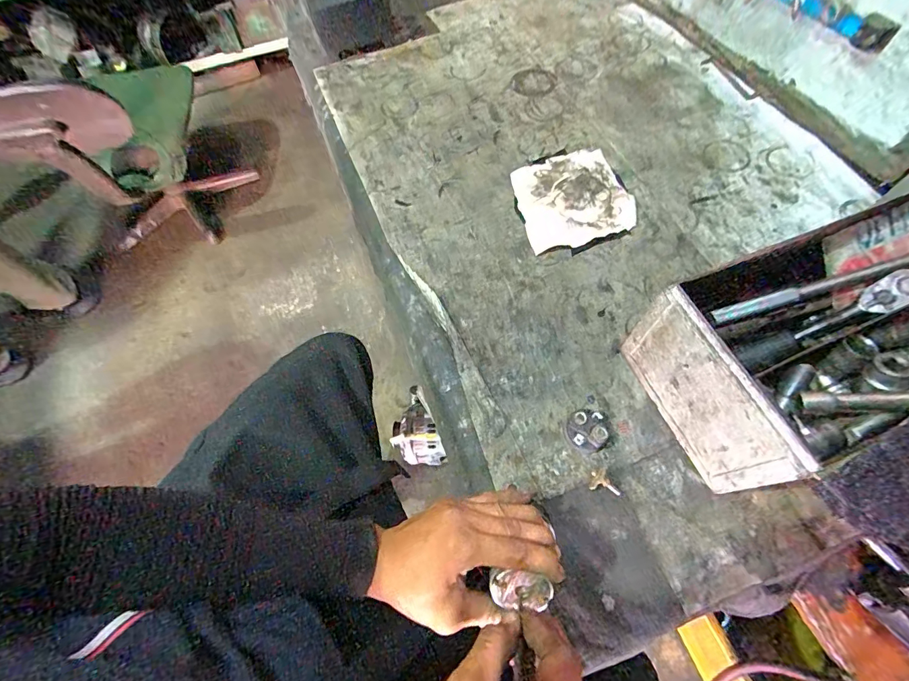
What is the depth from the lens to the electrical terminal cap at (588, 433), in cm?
45.8
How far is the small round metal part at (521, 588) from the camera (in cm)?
34.0
